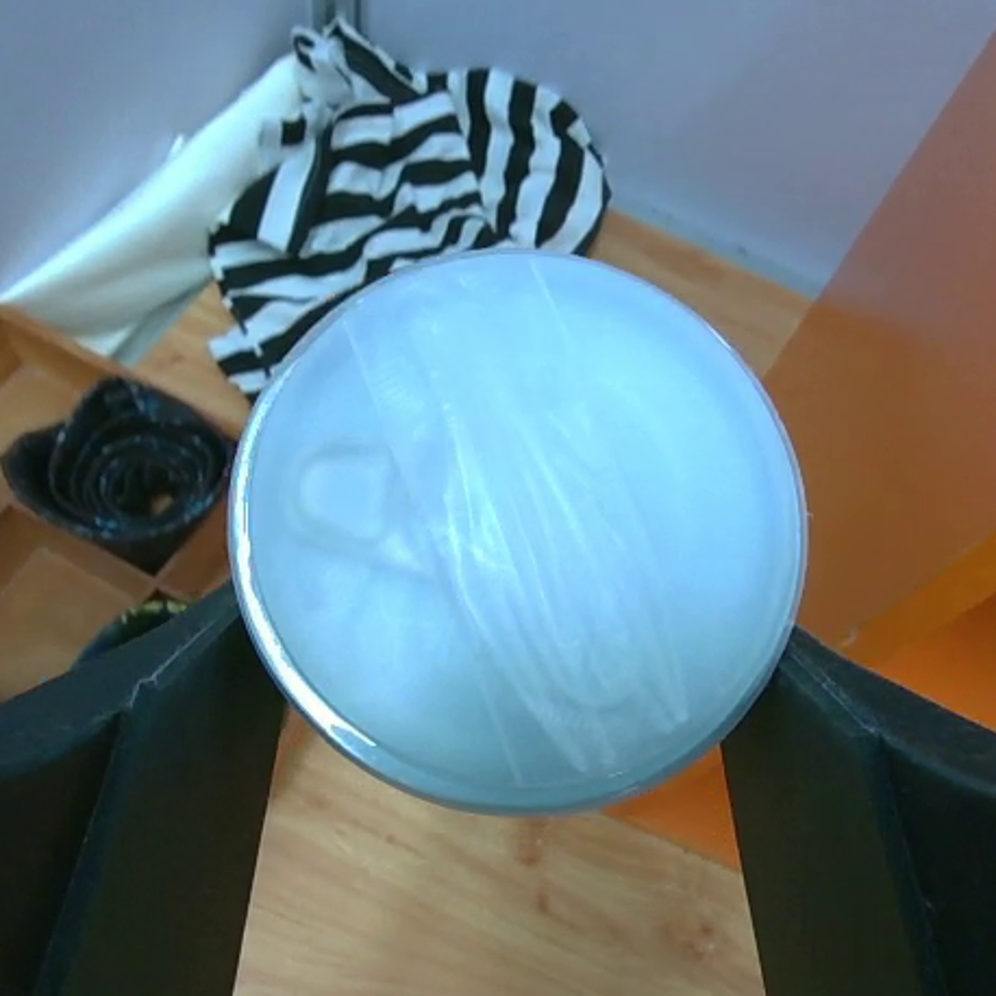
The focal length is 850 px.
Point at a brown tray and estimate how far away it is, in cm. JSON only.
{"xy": [1, 573], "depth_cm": 41.2}
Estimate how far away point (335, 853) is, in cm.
39.0
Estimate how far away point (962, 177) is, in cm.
26.4
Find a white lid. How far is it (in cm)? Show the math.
Position in the image: (516, 501)
Edge pixels: (316, 330), (722, 736)
Span in pixels = √((722 − 316)² + (736 − 330)²) = 574 px
Physical span ≈ 7.3 cm
Depth = focal length × physical span ÷ span in pixels = 850 × 7.3 ÷ 574 = 10.8 cm
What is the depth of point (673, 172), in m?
0.623
